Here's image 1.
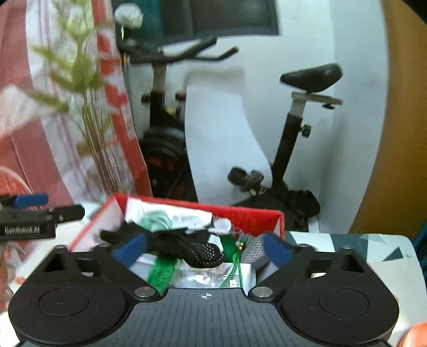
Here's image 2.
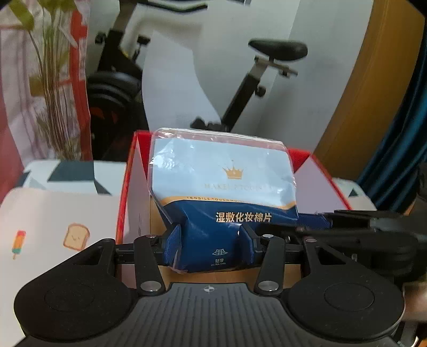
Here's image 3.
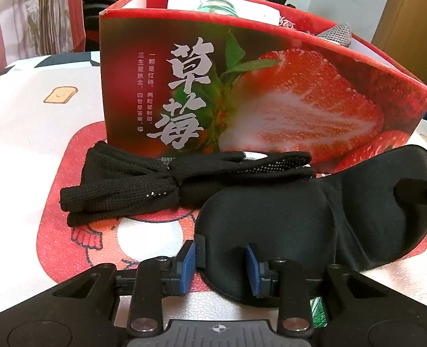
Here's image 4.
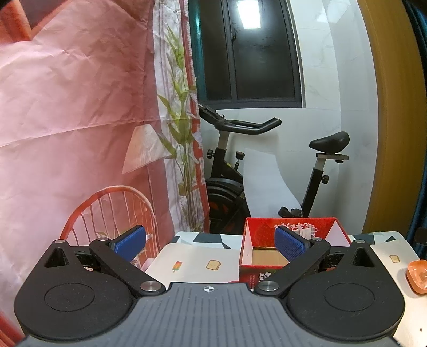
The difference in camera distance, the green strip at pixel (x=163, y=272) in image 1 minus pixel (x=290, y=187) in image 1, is -919 millimeters.
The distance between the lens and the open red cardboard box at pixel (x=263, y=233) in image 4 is 621 millimeters.
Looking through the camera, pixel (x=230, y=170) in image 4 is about 1165 millimeters away.
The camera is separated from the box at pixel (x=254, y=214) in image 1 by 289 millimeters.
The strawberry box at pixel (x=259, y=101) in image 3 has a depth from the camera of 181 millimeters.
